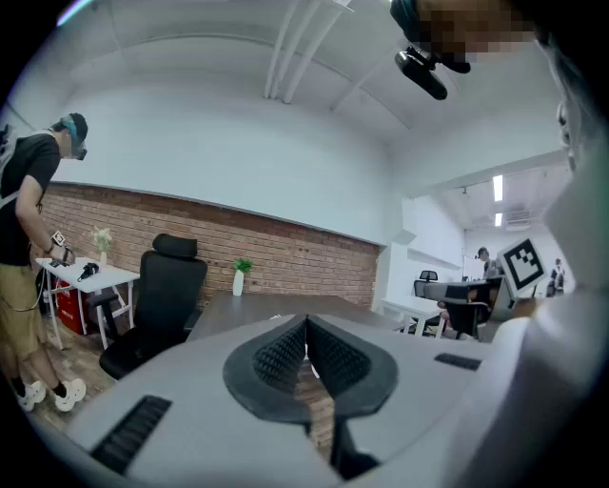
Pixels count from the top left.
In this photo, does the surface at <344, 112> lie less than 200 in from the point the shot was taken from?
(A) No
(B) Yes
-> (B)
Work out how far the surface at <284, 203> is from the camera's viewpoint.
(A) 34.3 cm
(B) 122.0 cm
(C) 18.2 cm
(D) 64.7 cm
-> (B)
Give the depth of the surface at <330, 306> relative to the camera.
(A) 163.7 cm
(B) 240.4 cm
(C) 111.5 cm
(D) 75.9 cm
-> (C)
